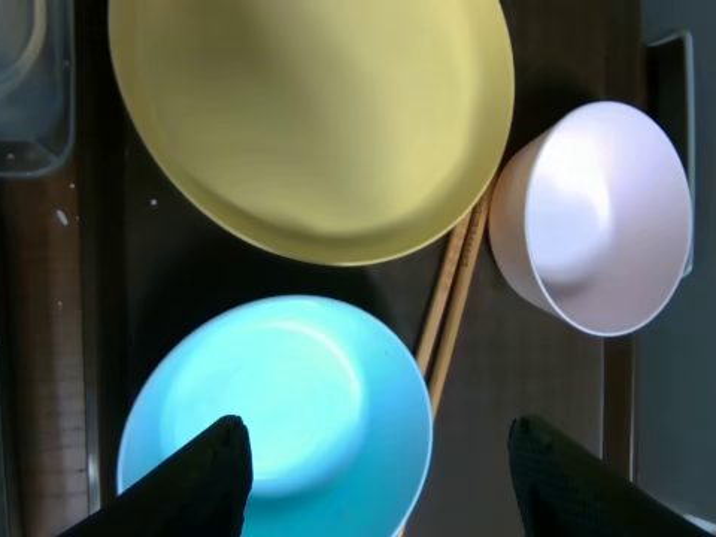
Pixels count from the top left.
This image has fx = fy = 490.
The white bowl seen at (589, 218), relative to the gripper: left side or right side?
right
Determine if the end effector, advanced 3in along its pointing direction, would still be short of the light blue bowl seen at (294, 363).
yep
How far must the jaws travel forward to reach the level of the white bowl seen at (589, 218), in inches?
8.2in
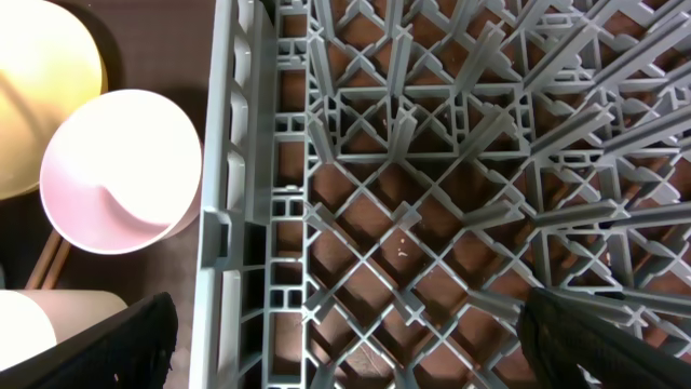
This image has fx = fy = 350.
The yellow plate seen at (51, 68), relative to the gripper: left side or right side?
left
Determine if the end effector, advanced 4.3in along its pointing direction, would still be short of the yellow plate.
yep
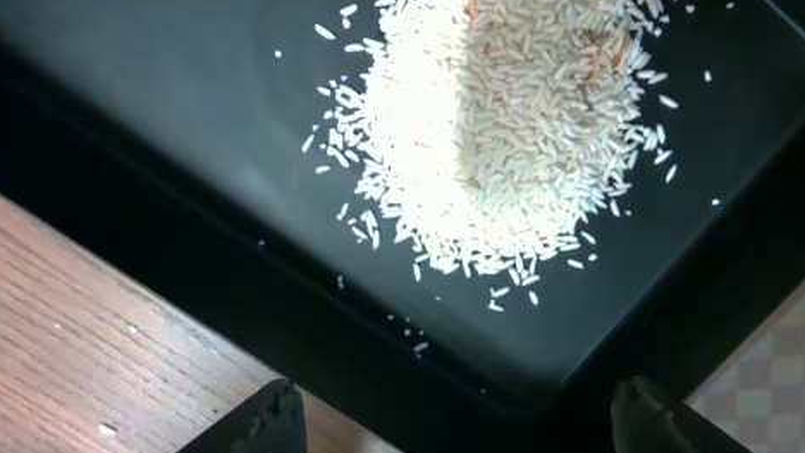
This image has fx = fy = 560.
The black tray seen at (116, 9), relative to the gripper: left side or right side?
left
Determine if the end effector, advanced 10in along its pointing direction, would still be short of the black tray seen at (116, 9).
nope
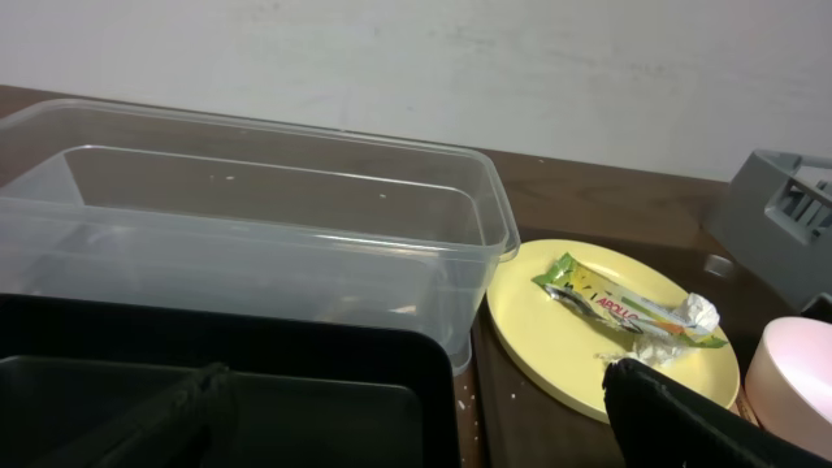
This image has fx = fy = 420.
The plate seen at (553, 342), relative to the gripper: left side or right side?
right
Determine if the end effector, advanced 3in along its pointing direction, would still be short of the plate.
yep
